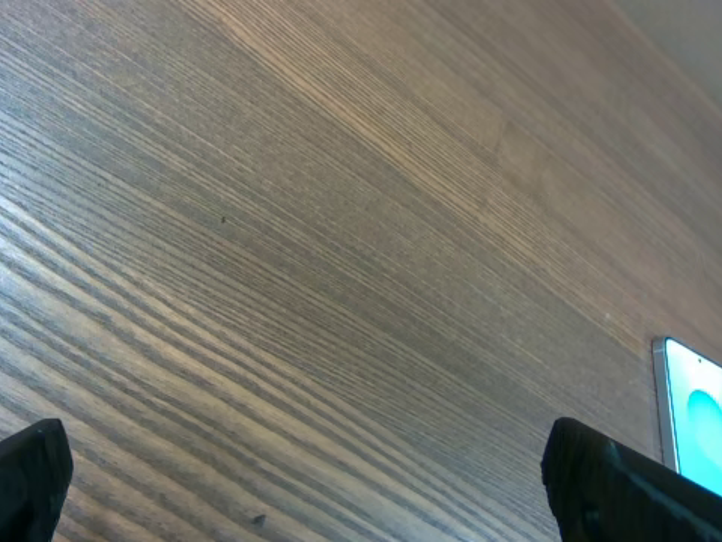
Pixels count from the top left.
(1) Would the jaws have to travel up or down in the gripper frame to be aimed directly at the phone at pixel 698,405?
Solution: down
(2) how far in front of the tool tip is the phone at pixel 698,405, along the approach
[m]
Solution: 0.15 m
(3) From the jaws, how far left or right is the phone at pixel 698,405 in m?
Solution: 0.23 m to the right
